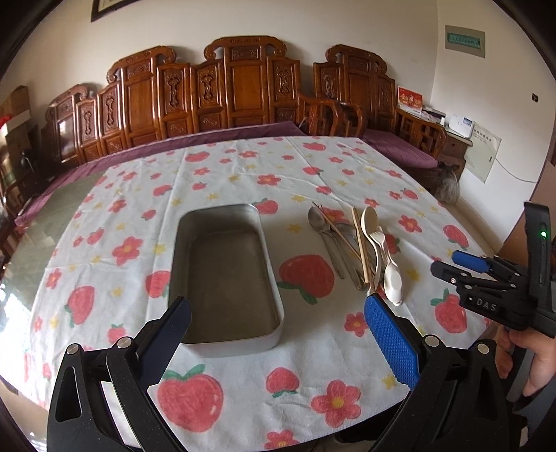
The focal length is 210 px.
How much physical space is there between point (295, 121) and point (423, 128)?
907 millimetres

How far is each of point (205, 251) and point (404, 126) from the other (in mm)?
1658

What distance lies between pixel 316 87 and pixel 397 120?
703mm

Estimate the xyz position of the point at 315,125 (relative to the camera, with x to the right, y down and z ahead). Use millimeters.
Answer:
(199, -592, 1022)

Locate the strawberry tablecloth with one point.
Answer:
(305, 365)

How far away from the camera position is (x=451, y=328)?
0.720 ft

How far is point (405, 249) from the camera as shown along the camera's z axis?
33.7 cm

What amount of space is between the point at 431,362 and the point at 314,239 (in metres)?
0.30

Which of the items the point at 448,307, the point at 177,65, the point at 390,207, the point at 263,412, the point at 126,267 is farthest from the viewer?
the point at 177,65

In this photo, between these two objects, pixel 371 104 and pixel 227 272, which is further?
pixel 371 104

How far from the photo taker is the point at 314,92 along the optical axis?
119.1 centimetres

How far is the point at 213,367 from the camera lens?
20.0cm

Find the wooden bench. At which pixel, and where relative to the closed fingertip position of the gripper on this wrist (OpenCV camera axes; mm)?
(243, 90), offset (-213, -942, 962)

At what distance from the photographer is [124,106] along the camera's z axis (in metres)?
0.93

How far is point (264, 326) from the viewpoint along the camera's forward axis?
24.3cm

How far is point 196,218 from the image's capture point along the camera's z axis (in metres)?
0.32

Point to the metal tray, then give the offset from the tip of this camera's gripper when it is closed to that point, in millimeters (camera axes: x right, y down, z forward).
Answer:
(237,278), offset (-55, 23, 160)

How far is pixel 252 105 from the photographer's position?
1.15 m

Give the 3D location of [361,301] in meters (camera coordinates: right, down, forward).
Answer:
(0.114, 0.089, 0.266)

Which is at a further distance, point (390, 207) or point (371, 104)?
point (371, 104)
